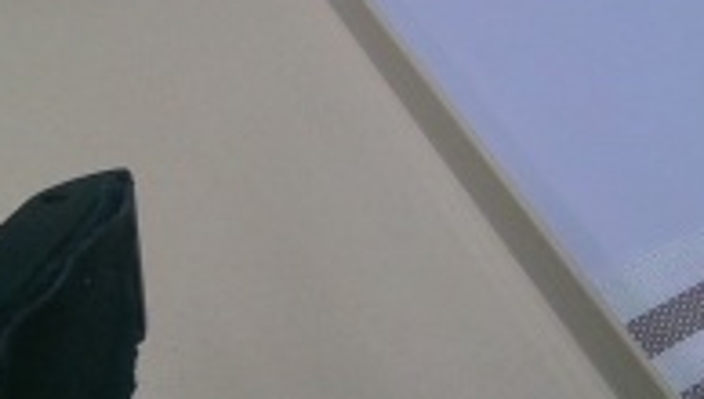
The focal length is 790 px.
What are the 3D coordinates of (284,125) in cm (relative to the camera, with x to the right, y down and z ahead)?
(-2.1, -2.4, 25.2)

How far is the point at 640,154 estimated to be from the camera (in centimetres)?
25.3

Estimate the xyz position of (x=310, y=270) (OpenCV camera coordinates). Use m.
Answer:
(-0.012, 0.020, 0.223)

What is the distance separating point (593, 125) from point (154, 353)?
0.510ft

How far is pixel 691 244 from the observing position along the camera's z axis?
0.235m

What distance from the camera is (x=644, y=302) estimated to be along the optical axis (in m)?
0.223

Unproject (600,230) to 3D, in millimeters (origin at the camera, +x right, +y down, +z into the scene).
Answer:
(75, 9, 236)

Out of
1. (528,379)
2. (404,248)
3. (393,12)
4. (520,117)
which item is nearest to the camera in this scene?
(528,379)

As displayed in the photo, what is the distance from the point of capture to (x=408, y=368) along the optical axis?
0.684 feet

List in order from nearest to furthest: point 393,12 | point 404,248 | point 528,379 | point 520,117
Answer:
point 528,379, point 404,248, point 520,117, point 393,12

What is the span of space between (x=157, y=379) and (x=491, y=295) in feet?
0.303

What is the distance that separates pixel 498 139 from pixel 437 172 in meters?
0.026

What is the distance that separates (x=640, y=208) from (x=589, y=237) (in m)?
0.021

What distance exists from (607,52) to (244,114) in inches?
5.16

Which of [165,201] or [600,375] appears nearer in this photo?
[600,375]

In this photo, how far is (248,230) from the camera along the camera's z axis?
229 mm

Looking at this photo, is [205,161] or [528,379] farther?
[205,161]

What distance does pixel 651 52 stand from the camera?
27.9cm

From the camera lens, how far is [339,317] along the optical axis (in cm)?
21.6

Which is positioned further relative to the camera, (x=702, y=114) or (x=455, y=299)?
(x=702, y=114)

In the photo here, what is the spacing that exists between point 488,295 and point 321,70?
9.6 centimetres

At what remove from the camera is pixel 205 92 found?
258 millimetres

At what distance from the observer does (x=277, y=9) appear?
28.1 cm
